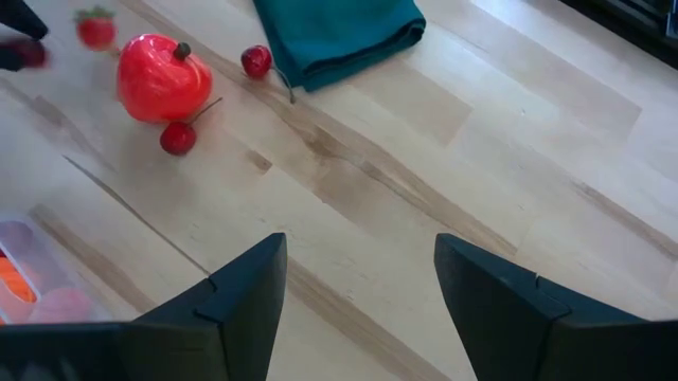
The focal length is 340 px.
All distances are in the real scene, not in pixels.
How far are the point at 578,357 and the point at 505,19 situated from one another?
0.315 m

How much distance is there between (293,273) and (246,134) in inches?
4.22

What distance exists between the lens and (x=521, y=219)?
24.9cm

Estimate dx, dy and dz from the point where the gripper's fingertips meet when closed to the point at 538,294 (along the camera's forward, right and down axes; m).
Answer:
(-0.042, 0.029, 0.002)

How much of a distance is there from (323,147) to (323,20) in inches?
4.11

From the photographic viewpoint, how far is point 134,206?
0.784 ft

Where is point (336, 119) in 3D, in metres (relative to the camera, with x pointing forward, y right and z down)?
(0.263, -0.001, -0.054)

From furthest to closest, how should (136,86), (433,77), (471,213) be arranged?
(433,77), (471,213), (136,86)

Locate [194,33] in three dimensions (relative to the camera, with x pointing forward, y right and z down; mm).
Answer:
(277, -116, -127)

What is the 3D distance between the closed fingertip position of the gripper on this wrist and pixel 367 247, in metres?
0.132

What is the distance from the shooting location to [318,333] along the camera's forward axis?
223mm

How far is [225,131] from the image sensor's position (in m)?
0.256

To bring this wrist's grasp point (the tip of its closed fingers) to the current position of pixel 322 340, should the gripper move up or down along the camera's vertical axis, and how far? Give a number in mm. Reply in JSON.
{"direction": "down", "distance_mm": 78}

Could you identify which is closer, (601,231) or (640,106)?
(601,231)

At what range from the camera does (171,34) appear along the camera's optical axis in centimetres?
27.6

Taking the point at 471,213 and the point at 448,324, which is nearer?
the point at 448,324

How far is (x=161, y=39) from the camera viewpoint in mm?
221

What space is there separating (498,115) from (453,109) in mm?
36

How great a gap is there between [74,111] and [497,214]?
1.054 ft

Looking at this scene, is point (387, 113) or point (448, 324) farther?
point (387, 113)

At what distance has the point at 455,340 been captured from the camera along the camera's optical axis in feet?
0.741

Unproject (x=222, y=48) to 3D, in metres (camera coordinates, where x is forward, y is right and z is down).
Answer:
(0.275, -0.092, -0.114)

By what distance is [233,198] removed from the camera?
24.4 cm

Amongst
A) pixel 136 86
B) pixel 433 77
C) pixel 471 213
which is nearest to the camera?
pixel 136 86

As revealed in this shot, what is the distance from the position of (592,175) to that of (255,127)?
0.258 m

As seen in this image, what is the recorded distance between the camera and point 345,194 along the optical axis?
0.814 feet

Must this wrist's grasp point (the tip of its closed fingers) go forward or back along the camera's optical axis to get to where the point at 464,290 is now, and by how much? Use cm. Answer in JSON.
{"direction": "back", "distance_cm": 2.1}
